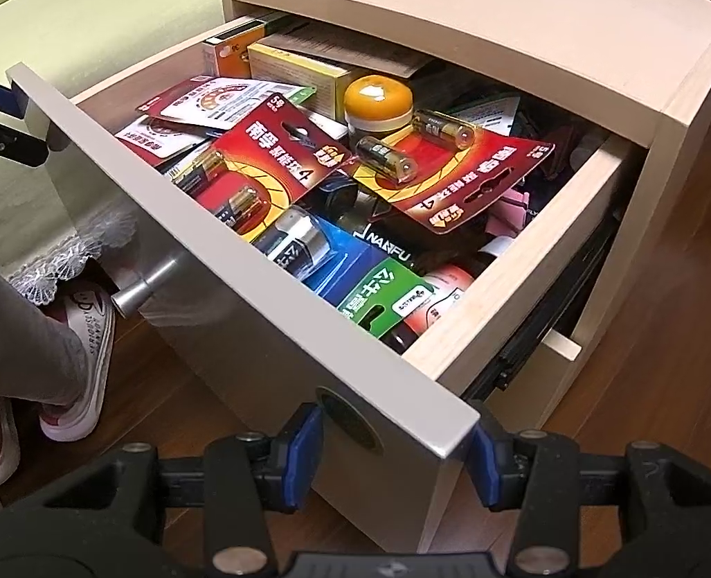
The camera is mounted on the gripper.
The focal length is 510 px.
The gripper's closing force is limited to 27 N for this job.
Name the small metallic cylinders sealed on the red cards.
They are batteries in their retail packaging.
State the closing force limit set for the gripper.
27 N
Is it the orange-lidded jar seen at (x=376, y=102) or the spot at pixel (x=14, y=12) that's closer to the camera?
The orange-lidded jar seen at (x=376, y=102).
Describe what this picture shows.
A gripper is at the front corner of an open drawer full of packaged batteries, boxes and other small items, with a person's leg and shoe at the left on a wooden floor.
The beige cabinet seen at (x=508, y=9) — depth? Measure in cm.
Approx. 30.0 centimeters.
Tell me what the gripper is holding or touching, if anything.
The gripper's blue-padded fingers are at the corner of the open drawer's front panel, and seem to be gripping it or about to.
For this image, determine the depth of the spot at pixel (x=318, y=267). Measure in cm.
Approx. 26.4 centimeters.
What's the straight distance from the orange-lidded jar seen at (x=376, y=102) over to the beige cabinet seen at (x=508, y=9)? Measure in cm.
Approx. 11.3 centimeters.
